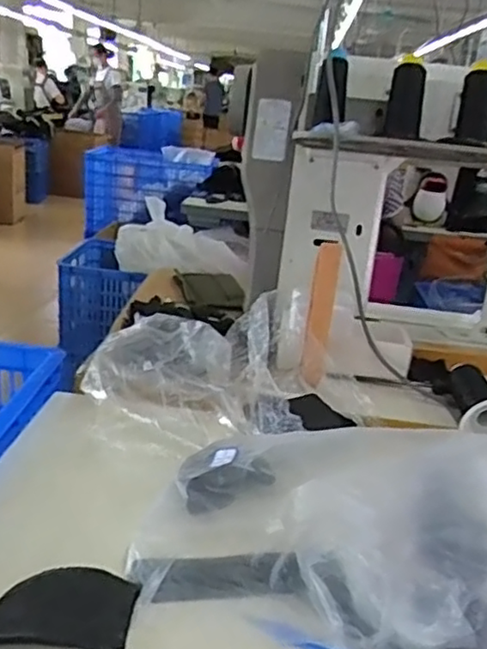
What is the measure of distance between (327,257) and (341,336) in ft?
0.389

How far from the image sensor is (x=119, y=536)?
1.794 ft

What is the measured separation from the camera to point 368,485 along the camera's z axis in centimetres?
50.8

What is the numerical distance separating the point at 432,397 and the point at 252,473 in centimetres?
39.0

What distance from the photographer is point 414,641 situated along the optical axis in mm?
426

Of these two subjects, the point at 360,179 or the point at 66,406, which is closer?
the point at 66,406

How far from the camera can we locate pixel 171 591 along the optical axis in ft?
1.661

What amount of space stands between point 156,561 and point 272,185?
2.071 feet

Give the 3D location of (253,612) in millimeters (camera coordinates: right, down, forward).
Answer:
(8, 222, 496)

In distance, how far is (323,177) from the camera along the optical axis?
0.993 metres

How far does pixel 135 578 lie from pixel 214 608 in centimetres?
6.7

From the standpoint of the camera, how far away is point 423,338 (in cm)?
109.8

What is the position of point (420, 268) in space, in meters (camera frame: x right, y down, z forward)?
(0.571, -0.181, 2.140)

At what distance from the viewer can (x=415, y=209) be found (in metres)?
2.140

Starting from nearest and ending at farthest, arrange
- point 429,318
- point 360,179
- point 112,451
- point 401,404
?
1. point 112,451
2. point 401,404
3. point 360,179
4. point 429,318

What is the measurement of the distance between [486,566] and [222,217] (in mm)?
1827

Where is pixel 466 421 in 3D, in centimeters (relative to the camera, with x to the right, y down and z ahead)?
(26.8, 11.6, 78.9)

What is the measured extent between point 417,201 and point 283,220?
1.234 metres

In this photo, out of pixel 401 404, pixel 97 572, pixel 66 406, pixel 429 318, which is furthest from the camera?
pixel 429 318

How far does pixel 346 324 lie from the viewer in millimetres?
884

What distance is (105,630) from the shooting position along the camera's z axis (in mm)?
457

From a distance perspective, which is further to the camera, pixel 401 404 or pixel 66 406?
pixel 401 404

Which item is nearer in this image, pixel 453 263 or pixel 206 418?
pixel 206 418
